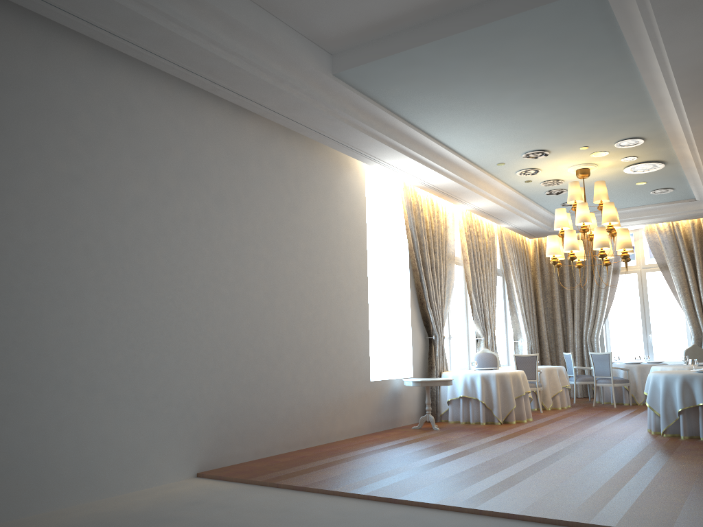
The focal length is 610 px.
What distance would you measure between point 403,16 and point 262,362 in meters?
4.17

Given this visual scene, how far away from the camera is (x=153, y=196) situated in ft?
20.2

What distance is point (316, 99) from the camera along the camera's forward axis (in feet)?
23.2

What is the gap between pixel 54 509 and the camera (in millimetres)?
5013

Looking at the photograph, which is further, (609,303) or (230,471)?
(609,303)

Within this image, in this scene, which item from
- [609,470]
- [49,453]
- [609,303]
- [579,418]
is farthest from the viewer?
[609,303]

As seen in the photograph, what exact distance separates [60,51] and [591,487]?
606 centimetres

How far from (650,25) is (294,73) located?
3.53 metres

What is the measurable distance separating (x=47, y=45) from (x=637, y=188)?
10759mm

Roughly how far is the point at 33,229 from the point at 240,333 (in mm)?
2608

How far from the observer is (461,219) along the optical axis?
12.5 metres

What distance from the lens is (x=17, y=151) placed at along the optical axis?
5051 mm

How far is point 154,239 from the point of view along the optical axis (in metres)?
6.13

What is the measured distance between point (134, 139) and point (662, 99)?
20.8 feet

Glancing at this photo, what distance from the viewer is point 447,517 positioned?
4.56 m

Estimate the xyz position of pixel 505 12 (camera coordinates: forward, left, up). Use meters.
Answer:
(5.80, -1.47, 2.40)

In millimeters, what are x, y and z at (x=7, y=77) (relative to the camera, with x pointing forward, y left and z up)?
(5038, 2849, 1537)

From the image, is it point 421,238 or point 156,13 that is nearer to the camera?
point 156,13

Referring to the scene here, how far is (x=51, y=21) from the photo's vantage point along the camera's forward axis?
542 cm

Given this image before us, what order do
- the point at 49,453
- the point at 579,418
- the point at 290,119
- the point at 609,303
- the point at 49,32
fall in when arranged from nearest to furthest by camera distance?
1. the point at 49,453
2. the point at 49,32
3. the point at 290,119
4. the point at 579,418
5. the point at 609,303

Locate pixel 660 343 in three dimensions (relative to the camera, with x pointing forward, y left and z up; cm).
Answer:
(2015, -1023, -265)

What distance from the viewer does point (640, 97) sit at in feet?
25.3

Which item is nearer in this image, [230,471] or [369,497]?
[369,497]
